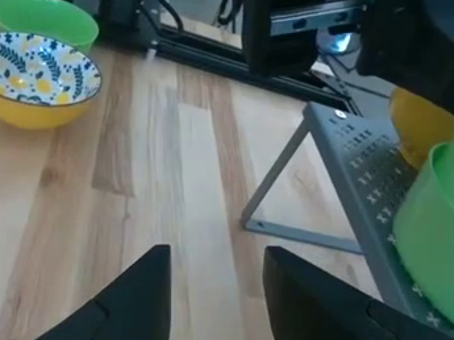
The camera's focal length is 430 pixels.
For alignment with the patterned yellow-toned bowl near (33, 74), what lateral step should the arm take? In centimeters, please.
15.8 to the left

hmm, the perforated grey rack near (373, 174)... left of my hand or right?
right

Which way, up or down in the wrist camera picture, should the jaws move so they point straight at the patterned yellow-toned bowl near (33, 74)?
up

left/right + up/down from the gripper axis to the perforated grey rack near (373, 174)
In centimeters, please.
11.7 to the right and 3.3 down

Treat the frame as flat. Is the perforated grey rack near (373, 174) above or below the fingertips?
above

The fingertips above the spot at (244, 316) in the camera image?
yes

